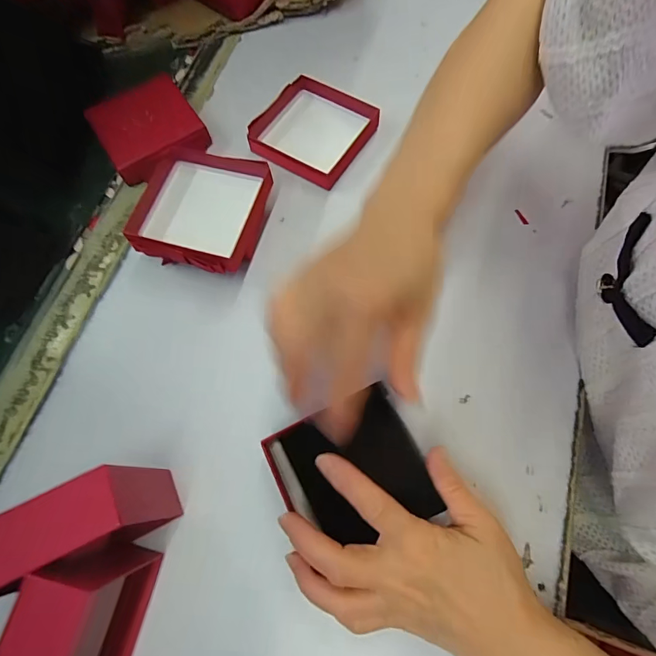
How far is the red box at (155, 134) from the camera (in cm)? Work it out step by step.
Edge pixels: (106, 152), (191, 106)
Real size ~ 9.4 cm
Size in the image = sqrt((191 - 106)**2 + (152 - 106)**2) = 97 px
Focal length ~ 400 px
Depth = focal length * real size / size in the image = 400 * 9.4 / 97 = 38.8 cm
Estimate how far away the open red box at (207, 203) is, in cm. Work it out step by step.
Edge pixels: (139, 199), (264, 224)
Real size ~ 10.9 cm
Size in the image = sqrt((264 - 139)**2 + (224 - 199)**2) = 127 px
Depth = focal length * real size / size in the image = 400 * 10.9 / 127 = 34.3 cm
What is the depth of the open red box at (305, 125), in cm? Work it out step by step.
Edge pixels: (266, 109), (358, 154)
Real size ~ 9.8 cm
Size in the image = sqrt((358 - 266)**2 + (154 - 109)**2) = 102 px
Depth = focal length * real size / size in the image = 400 * 9.8 / 102 = 38.4 cm
